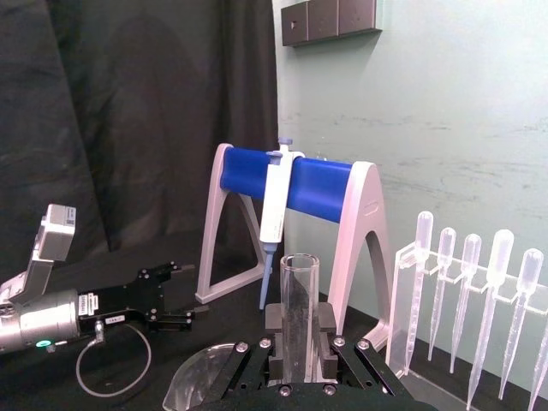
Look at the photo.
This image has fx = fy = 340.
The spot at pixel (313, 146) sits 37.0 inches from the camera.
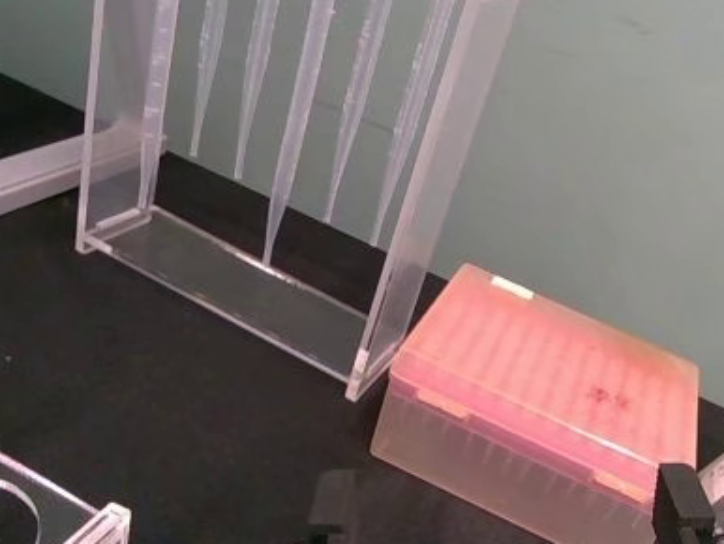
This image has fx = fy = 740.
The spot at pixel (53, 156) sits 16.1 inches from the camera.
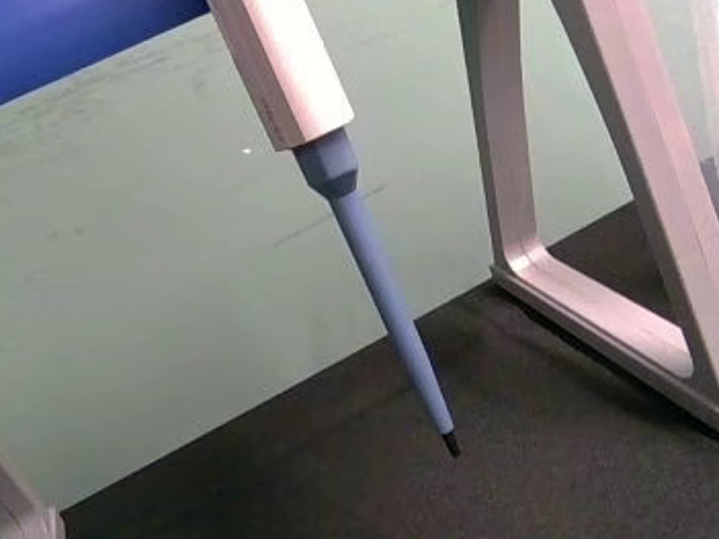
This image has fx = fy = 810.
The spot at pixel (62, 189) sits 25.3 inches from the camera.
